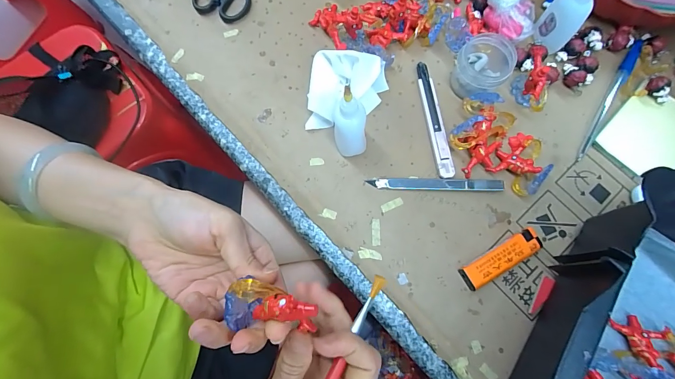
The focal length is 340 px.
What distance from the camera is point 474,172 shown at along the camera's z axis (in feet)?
1.132

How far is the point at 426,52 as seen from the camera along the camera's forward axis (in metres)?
0.383

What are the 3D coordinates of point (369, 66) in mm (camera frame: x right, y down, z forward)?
(32, -122, 334)

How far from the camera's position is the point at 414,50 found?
0.383 m

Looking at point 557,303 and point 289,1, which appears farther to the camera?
point 289,1

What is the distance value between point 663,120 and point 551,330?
270 mm

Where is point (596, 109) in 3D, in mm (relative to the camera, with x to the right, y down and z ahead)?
(280, -87, 364)

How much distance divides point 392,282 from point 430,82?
0.217 m

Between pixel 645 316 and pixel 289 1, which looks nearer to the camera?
pixel 645 316

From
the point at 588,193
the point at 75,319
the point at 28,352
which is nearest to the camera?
the point at 28,352

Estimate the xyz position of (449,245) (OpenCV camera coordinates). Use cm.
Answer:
(10.8, 5.4, 32.6)

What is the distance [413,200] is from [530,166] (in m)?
0.119

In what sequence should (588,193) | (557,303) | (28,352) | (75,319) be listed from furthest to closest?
(588,193) > (557,303) > (75,319) > (28,352)

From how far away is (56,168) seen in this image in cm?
26.4

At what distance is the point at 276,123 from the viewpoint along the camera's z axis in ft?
1.177

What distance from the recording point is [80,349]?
0.265 metres

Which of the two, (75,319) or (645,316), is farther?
(645,316)

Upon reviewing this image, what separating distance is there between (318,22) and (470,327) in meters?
0.358

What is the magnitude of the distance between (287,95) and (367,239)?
177 mm

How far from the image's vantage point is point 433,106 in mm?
361

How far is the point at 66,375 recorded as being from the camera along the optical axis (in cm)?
24.2

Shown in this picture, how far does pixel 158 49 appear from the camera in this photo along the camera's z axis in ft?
1.296

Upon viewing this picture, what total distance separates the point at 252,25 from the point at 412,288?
33.9 centimetres
